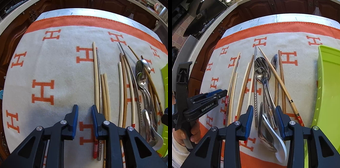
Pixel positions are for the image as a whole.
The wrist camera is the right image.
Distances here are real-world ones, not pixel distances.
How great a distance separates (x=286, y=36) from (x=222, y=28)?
21.33 inches

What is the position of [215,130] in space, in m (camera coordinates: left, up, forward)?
(0.043, -0.046, 0.063)

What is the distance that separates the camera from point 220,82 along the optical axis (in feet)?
0.856

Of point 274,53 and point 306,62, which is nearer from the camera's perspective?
point 306,62

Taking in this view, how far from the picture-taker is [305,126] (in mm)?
121

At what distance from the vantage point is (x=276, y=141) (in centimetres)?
12.9

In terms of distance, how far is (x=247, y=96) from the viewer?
19.9cm

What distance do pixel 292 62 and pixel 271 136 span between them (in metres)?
0.175

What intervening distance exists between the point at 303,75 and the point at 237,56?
8.30 inches

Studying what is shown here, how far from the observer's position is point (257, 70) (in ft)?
0.615

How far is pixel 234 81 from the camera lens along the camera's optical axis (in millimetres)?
229

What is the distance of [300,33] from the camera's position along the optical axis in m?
0.184

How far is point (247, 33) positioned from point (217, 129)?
34.3cm

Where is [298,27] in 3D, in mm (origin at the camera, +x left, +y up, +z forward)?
(-137, 199, 194)

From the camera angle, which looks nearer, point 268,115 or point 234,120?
point 268,115

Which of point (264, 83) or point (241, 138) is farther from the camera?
point (264, 83)

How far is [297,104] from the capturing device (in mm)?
143
